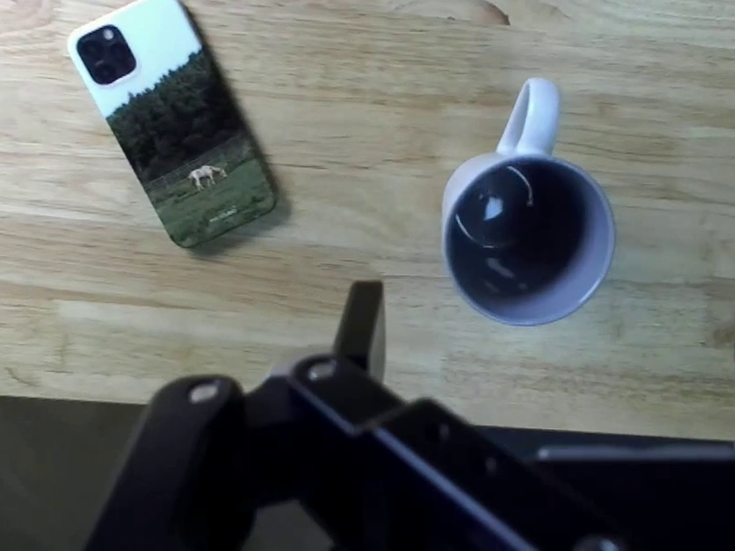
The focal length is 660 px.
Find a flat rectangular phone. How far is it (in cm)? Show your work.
Position in the image: (176, 121)
Edge pixels: (116, 10), (237, 229)
Apparent span = √((237 − 116)² + (229 − 10)²) = 250 px
True span ≈ 15.0 cm
Distance = focal length × true span / apparent span = 660 × 15.0 / 250 = 39.6 cm
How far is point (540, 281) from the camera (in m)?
0.369
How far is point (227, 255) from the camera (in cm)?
44.1
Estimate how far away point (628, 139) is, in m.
0.442
